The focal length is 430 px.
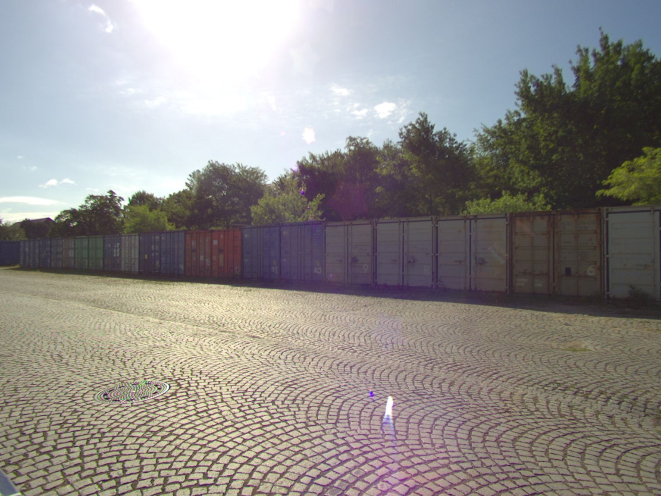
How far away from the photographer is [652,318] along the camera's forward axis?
9.25 m

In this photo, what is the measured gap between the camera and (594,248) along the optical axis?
12.1m

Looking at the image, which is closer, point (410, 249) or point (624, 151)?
point (410, 249)

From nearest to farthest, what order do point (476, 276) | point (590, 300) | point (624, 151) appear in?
point (590, 300)
point (476, 276)
point (624, 151)

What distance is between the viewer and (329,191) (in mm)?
45300

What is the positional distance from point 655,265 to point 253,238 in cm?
1511

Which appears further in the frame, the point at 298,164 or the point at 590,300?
the point at 298,164

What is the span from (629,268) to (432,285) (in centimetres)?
555

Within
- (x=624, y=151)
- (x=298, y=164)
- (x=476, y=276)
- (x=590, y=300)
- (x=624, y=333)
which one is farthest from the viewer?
(x=298, y=164)

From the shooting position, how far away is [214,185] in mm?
57454

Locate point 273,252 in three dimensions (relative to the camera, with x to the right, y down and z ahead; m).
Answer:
(-2.61, 0.20, 19.63)

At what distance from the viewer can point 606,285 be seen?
39.1 ft

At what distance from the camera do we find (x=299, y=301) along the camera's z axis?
41.4 feet

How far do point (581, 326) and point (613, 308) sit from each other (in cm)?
312

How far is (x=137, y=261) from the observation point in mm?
27162

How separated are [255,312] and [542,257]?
8481mm

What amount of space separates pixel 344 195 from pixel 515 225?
105 feet

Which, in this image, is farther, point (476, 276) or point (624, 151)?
point (624, 151)

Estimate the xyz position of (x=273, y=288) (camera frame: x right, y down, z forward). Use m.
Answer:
(-2.31, 1.58, 17.34)

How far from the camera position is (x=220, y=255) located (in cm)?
2193

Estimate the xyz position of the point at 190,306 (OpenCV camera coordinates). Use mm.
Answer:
(-3903, 1577, 11919)

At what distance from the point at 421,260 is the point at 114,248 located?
22679 millimetres

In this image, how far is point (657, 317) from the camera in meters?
9.42
